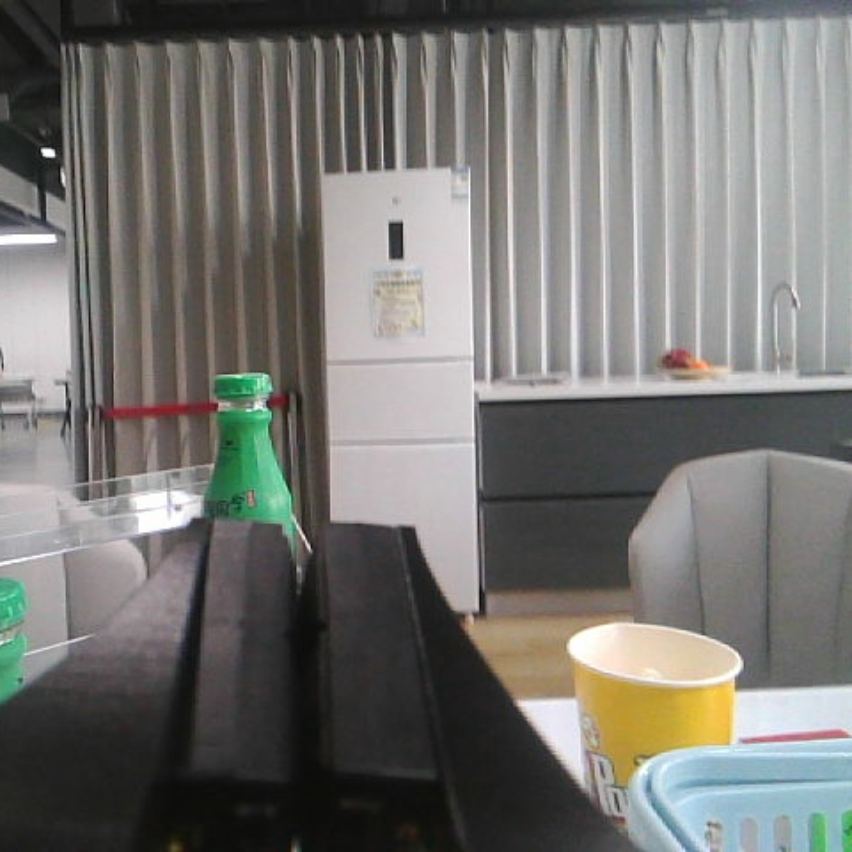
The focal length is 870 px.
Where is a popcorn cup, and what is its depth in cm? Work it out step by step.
Position in the image: (654, 687)
Edge pixels: (581, 730), (732, 710)
Size in pixels = √((732 - 581)² + (730 - 710)²) = 152 px
Real size ≈ 10.5 cm
Depth = focal length × real size / size in pixels = 870 × 10.5 / 152 = 60.1 cm
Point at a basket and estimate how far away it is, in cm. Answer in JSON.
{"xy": [773, 797], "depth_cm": 47.4}
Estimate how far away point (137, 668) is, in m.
0.078
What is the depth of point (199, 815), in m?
0.071
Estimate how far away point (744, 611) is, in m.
1.658
